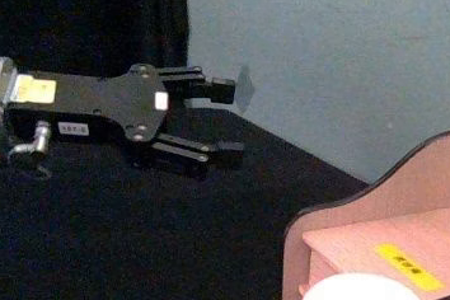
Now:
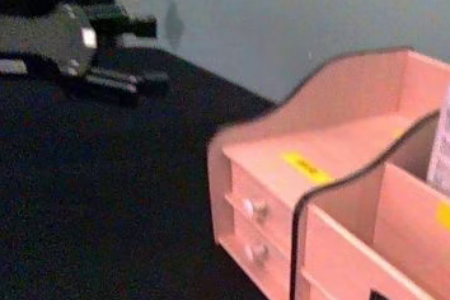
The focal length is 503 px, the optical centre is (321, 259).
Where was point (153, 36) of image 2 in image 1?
[229, 102]
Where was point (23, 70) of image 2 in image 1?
[85, 133]
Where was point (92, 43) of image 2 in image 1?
[163, 108]
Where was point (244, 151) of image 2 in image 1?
[328, 239]
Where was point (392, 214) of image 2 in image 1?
out of view
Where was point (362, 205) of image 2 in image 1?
out of view
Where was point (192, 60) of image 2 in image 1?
[260, 123]
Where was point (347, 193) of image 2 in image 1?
out of view
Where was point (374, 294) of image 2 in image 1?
out of view
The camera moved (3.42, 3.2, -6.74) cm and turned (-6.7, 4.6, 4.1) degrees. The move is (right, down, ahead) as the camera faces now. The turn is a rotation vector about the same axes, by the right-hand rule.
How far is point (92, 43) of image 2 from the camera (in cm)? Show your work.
Match in image 1: (163, 108)
Lens distortion: small
Without the rotation = (163, 108) rotated by (6.7, -4.6, -4.1) degrees = (96, 50)
Shift in y = 50 - 43 = 7 px, too small to triangulate
Estimated depth ≈ 38.7 cm
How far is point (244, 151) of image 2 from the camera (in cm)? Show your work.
Match in image 1: (328, 239)
Lens distortion: small
Without the rotation = (328, 239) rotated by (6.7, -4.6, -4.1) degrees = (284, 180)
Shift in x = 284 - 244 = 40 px
Pixels from centre = 284 - 321 = -37 px
Depth = (focal length · move right - pixels from centre · move ahead) / shift = (503 · 3.42 - (-37) · (-6.74)) / 40 = (1720.26 - 249.38) / 40 = 1470.88 / 40 = 36.8 cm
